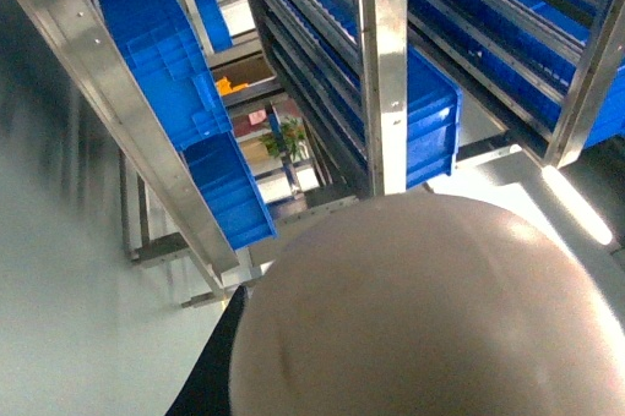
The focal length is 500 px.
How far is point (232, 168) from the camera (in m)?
1.341
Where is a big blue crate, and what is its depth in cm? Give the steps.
Location: (221, 173)
Edges: (207, 203), (254, 180)
Size in pixels = sqrt((254 - 207)**2 + (203 - 180)**2) = 52 px
Real size ~ 14.5 cm
Depth = focal length * real size / size in pixels = 500 * 14.5 / 52 = 139.4 cm
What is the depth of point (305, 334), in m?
0.081
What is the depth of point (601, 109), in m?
1.358
